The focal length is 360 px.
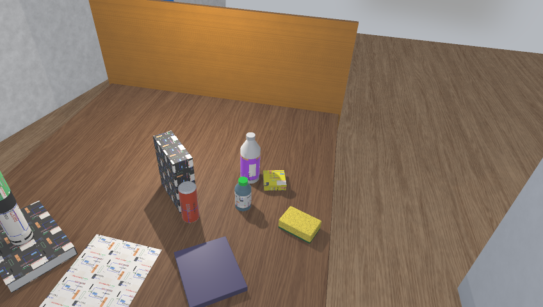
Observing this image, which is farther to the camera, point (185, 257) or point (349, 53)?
point (349, 53)

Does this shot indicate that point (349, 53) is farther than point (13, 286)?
Yes

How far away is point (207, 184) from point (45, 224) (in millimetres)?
493

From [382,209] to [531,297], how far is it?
109.3cm

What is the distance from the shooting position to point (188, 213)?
3.627ft

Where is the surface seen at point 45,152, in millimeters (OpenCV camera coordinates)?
(-847, -4, 1369)

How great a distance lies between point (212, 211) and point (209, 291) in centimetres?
29.8

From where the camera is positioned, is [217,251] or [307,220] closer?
[217,251]

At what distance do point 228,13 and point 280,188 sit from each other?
76.5 centimetres

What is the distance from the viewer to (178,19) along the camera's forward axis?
1552 mm

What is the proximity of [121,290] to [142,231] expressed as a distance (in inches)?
7.76

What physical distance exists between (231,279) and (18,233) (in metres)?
0.584

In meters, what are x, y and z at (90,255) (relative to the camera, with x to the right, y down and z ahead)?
(-0.509, 0.287, 1.026)

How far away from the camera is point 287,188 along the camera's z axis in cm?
128.2

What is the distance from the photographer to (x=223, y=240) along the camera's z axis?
106.6 centimetres

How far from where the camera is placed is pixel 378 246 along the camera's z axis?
2.169 metres

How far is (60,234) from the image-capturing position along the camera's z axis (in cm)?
103.8

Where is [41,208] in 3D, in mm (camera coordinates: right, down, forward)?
(-701, 167, 1111)

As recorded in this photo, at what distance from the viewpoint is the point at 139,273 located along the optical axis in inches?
38.96

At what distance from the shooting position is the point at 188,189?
1063 mm

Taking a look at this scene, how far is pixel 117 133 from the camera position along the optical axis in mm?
1487
